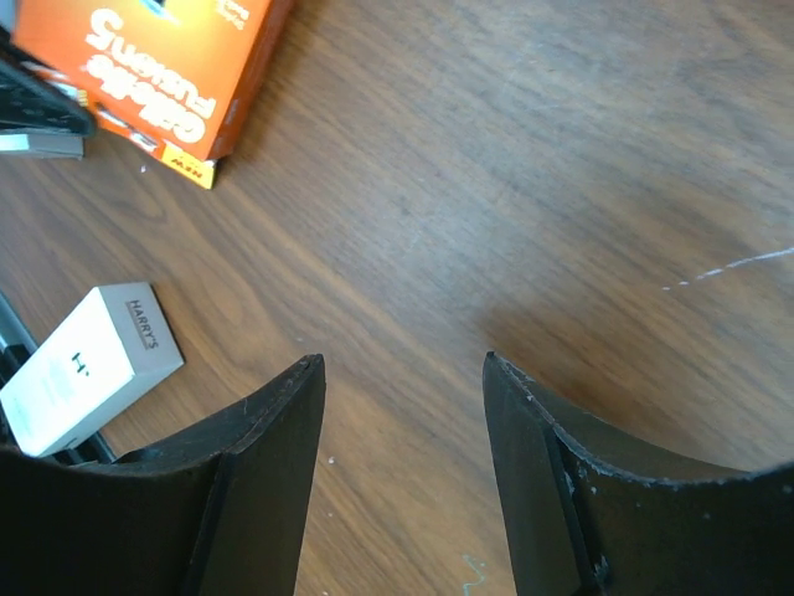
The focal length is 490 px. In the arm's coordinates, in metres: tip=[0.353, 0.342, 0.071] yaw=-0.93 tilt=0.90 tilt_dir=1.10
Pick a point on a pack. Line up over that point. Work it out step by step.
Pack: at (149, 63)
Spot straight below the gripper: (471, 338)
Gap right in the picture: about -0.140 m
Gap up in the picture: about 0.120 m
Picture right, in the arm's axes = (cos(yaw), sin(yaw)) = (cos(-0.93), sin(-0.93)) = (0.598, -0.802)
Picture up, in the arm's axes = (-sin(yaw), cos(yaw)) = (0.802, 0.598)
Move = gap right * picture right + gap up * picture up = -0.140 * (0.598, -0.802) + 0.120 * (0.802, 0.598) = (0.013, 0.184) m
Goal = tip + move = (0.353, 0.342) + (0.013, 0.184) = (0.366, 0.526) m
Length of the move = sqrt(0.013^2 + 0.184^2) = 0.184 m
Lined up before the move (within 0.02 m)? 0.184 >= 0.02, so no
